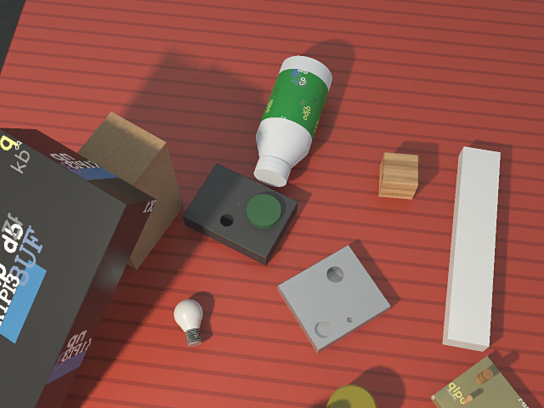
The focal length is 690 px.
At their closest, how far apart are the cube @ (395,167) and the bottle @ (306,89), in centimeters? 6.5 cm.
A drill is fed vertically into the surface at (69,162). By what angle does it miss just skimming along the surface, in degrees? 34°.
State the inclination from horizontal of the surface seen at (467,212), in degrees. 0°.
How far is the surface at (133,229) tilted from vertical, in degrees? 0°.
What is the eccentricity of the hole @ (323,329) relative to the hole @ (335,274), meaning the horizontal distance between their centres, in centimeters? 4.8 cm.
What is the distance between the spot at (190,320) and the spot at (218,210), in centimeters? 10.0 cm.
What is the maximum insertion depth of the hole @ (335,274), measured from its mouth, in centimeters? 1.1 cm.
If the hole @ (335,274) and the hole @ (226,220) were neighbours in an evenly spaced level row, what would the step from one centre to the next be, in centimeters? 10.3 cm.
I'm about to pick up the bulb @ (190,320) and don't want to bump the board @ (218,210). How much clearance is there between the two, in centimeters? 5.9 cm.
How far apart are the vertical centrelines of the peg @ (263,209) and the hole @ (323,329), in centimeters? 11.2 cm.
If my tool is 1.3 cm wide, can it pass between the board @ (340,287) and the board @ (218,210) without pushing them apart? Yep.
